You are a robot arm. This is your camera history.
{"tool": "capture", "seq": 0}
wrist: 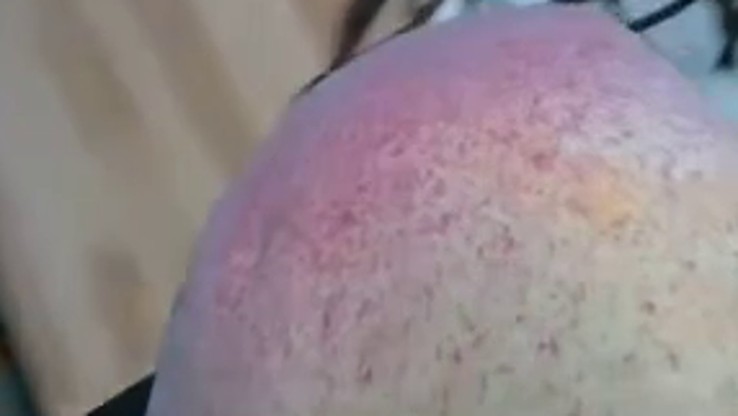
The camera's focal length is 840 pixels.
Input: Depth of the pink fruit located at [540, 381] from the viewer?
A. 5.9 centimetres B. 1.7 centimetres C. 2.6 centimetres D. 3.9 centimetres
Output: A
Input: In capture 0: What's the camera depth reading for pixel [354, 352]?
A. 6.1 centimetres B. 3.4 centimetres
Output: A
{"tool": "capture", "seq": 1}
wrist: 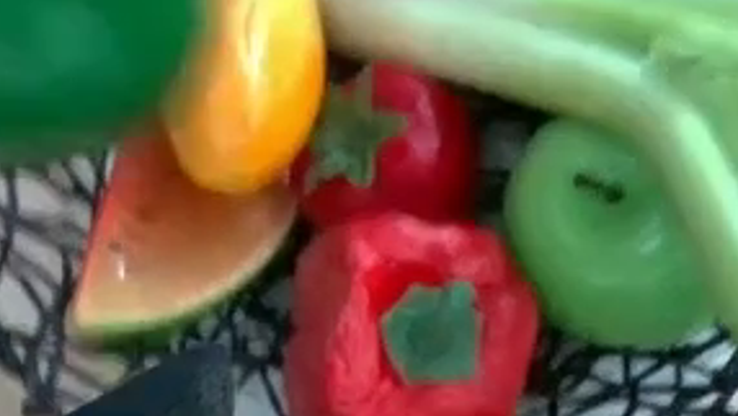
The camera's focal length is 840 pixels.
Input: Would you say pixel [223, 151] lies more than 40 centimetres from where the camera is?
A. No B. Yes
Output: A
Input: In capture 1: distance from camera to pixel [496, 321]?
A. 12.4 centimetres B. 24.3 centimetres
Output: B
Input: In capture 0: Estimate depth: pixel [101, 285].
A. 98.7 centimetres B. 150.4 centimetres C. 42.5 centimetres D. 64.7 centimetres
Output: C
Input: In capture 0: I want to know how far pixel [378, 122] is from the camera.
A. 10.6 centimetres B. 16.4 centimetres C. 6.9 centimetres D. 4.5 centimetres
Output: C
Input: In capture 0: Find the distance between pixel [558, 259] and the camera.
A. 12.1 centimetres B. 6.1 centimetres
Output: B
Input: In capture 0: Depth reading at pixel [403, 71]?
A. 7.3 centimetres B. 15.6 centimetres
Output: A
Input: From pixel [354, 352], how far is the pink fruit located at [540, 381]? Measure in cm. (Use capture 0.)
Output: 1.4 centimetres.
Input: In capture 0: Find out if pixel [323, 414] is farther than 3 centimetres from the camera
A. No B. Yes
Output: B
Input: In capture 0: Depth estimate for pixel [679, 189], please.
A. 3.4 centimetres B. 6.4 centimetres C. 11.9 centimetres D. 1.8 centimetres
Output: B
